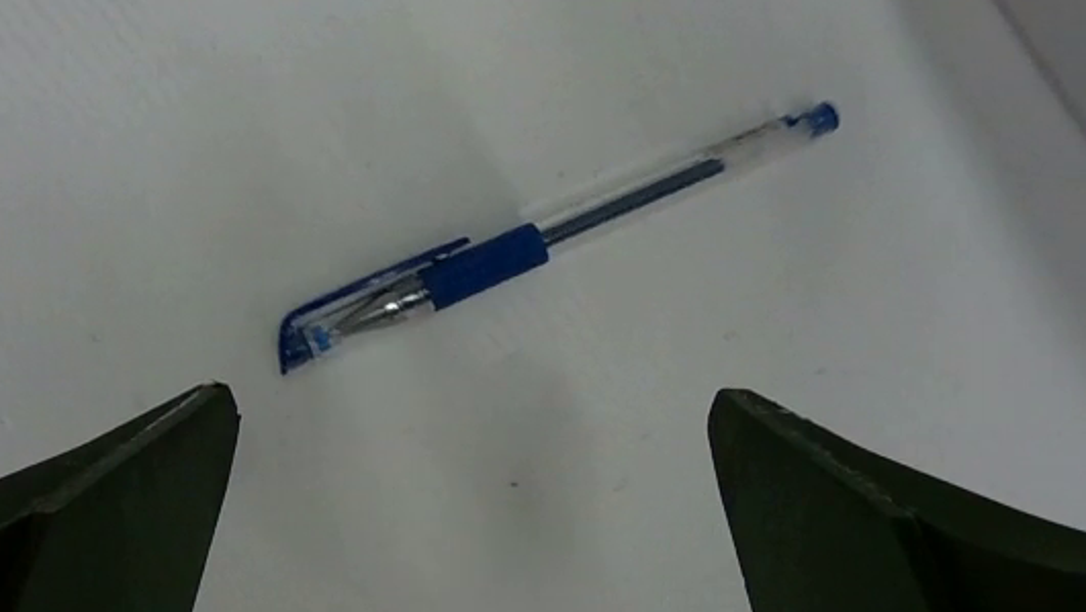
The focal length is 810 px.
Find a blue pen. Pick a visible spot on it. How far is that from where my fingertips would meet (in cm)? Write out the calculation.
Where the fingertips would meet: pixel (467, 402), depth ≈ 14.9 cm
Blue pen: pixel (426, 283), depth ≈ 18.3 cm
Forward = object depth - fingertip depth = 18.3 - 14.9 = 3.4 cm
Right of the fingertips ≈ -0.9 cm
Down from the fingertips ≈ -2.2 cm
Straight-line distance = √(forward² + right² + down²) = √(3.4² + (-0.9)² + (-2.2)²) = 4.1 cm
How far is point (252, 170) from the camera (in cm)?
16.7
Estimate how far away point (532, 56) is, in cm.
17.8
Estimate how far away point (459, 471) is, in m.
0.206
